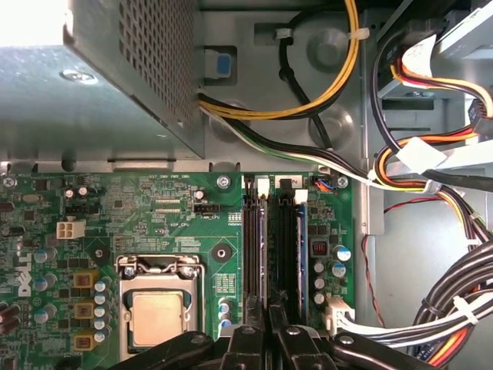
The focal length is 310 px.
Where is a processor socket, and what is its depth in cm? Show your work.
Position in the image: (158, 312)
Opposite edges: (119, 308), (203, 305)
Apparent size = √((203 − 119)² + (308 − 305)²) = 84 px
Physical size ≈ 4.9 cm
Depth = focal length × physical size ÷ apparent size = 310 × 4.9 ÷ 84 = 18.1 cm
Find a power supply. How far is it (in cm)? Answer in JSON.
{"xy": [116, 85], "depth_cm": 6.5}
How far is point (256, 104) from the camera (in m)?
0.198
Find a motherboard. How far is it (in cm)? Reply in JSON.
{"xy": [155, 209], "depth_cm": 18.7}
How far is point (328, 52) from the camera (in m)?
0.200
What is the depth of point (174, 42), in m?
0.118
